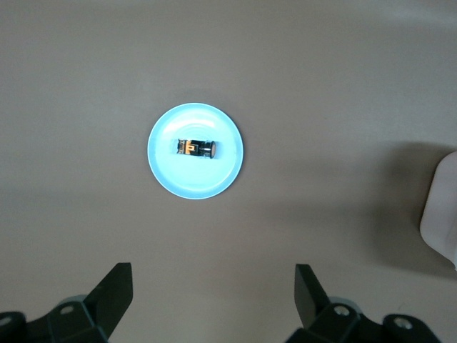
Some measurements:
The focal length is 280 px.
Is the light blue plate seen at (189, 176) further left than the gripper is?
yes
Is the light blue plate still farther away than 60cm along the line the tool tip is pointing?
no
